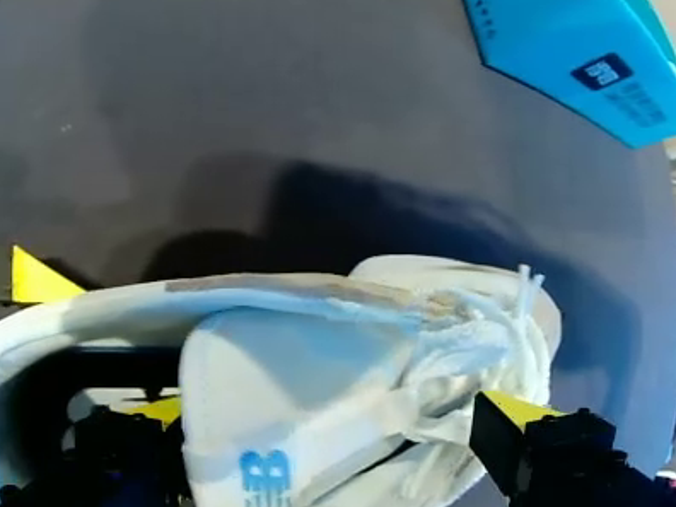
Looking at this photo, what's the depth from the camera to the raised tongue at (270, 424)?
0.077 m.

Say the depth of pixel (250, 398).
0.076 m.

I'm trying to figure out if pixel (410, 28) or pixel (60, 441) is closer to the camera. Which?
Pixel (60, 441).

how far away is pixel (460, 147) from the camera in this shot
0.237 m.

